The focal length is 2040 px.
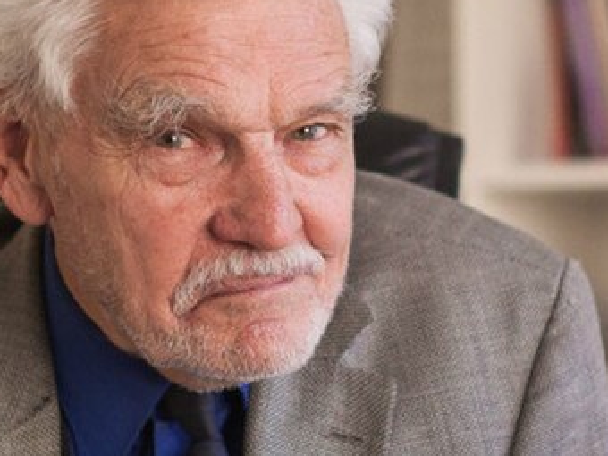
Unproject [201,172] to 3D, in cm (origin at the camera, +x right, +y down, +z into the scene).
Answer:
(-7, -4, 137)

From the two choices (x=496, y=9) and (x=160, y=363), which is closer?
(x=160, y=363)

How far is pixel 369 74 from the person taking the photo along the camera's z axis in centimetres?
147

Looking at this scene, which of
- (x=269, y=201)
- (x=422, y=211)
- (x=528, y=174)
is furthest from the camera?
(x=528, y=174)

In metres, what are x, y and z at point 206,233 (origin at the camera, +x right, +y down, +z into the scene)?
(-0.06, 0.00, 1.36)

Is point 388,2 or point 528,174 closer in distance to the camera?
point 388,2

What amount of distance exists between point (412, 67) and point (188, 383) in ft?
4.40

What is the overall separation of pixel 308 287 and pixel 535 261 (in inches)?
9.6

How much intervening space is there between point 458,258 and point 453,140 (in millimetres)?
155

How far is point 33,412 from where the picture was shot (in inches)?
56.8

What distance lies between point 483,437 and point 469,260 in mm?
145

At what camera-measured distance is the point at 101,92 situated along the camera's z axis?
54.7 inches

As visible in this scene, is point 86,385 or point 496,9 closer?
point 86,385

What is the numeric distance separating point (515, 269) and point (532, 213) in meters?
1.15

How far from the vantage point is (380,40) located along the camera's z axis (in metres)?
1.49

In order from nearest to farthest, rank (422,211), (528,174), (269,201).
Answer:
(269,201) → (422,211) → (528,174)

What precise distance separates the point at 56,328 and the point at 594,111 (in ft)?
4.22

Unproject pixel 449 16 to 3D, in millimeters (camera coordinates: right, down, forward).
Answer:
(194, -281, 2731)

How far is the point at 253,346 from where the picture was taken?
4.48ft

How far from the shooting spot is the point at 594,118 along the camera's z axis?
2643 millimetres

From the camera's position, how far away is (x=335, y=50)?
140 centimetres

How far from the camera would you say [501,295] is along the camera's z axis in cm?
153

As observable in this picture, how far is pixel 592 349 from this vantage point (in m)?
1.54
